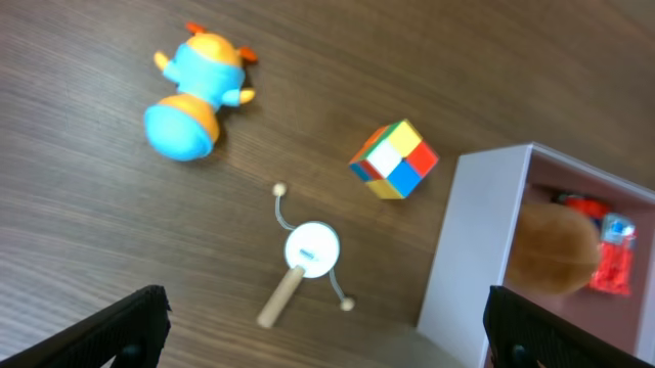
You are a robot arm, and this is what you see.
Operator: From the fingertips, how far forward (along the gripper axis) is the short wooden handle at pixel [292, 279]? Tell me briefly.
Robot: About 15.7 centimeters.
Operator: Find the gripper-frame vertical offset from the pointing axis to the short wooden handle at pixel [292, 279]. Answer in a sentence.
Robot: It's 13.3 centimeters down.
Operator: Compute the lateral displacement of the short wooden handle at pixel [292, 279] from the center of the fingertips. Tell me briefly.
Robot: Should be 3.1 centimeters to the left.
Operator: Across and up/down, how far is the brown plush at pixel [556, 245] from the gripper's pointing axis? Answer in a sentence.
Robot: Shift 20.7 centimeters to the right and 10.9 centimeters down.
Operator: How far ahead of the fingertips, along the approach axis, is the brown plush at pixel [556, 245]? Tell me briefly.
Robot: Looks like 17.2 centimeters.
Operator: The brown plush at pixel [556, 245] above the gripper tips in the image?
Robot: Yes.
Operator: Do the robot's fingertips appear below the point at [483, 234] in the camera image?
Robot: Yes.
